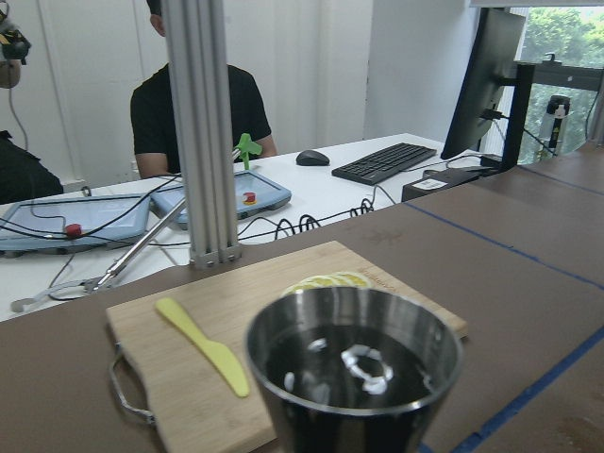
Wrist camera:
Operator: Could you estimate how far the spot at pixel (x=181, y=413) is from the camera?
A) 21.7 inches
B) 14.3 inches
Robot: B)
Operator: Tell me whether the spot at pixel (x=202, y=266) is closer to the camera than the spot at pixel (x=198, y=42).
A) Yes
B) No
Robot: B)
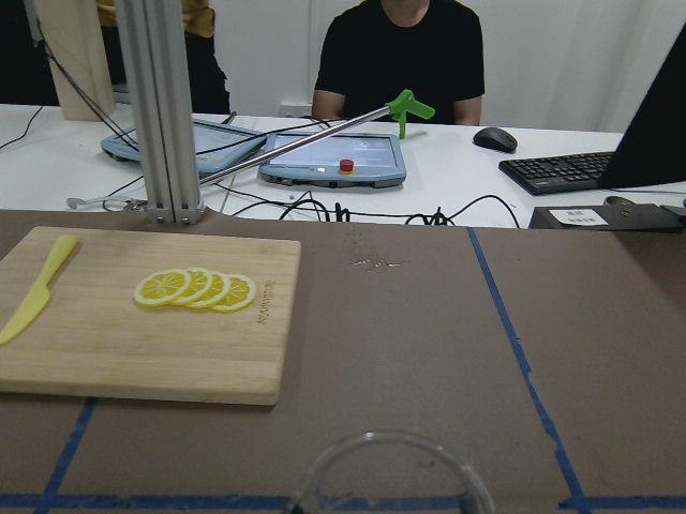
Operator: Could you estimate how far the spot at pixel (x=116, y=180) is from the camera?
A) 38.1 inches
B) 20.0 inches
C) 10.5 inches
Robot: A)
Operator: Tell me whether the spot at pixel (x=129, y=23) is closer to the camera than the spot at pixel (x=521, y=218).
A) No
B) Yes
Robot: B)
